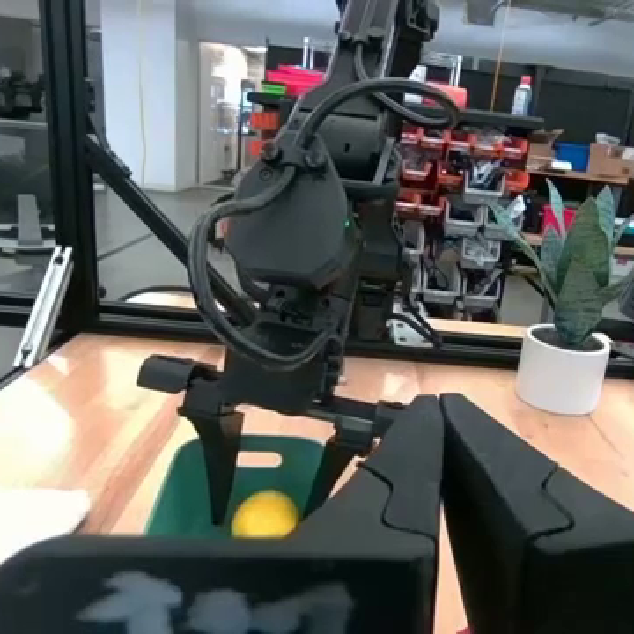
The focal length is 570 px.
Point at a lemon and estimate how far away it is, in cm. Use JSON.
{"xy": [263, 513], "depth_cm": 35.9}
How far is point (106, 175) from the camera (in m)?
0.639
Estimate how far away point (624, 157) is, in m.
3.698
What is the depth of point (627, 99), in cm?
412.9
